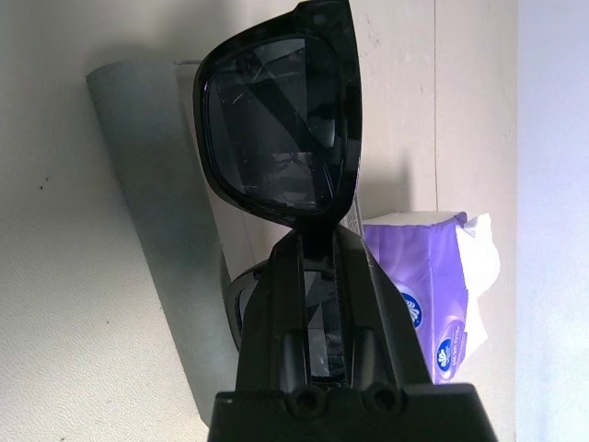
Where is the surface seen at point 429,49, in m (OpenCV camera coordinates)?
(0.155, -0.189, 0.397)

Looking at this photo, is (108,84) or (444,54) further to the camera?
(444,54)

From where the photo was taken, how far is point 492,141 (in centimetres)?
57.6

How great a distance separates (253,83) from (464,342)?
238 mm

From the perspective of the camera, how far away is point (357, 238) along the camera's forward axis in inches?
4.62

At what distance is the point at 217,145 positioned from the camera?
0.407ft

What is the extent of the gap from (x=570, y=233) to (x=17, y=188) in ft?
2.86

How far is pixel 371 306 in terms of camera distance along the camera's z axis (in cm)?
9.0

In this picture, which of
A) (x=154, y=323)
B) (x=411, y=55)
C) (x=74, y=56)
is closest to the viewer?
(x=74, y=56)

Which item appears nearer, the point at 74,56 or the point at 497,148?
the point at 74,56

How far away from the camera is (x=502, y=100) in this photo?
0.63m

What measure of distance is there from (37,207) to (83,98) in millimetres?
45

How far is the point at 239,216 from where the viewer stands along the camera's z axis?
0.20m

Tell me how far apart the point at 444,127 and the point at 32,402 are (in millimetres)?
441

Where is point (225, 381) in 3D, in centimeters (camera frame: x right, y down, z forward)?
(-2.9, 7.4, 16.5)

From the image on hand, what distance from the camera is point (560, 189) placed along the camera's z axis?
71.2 centimetres

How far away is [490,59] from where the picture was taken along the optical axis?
23.11 inches

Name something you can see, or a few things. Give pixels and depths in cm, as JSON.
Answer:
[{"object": "black sunglasses", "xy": [281, 129], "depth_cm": 11.6}]
